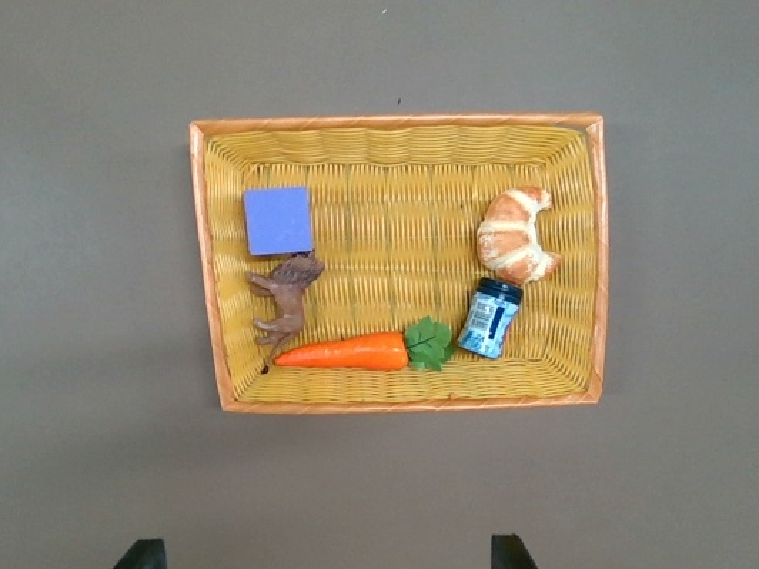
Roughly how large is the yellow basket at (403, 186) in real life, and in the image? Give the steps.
Actual span: about 39.4 cm
Edge pixels: (203, 267), (607, 258)
Span in pixels = sqrt((607 - 203)^2 + (267 - 258)^2) = 404 px
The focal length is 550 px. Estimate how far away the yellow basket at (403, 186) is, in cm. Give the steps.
Depth = focal length * actual span / span in pixels = 550 * 39.4 / 404 = 53.6 cm
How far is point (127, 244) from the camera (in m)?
0.591
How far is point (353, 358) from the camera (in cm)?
58.9
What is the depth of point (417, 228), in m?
0.590
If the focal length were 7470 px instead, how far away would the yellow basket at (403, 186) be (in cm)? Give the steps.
Depth = focal length * actual span / span in pixels = 7470 * 39.4 / 404 = 728.5 cm
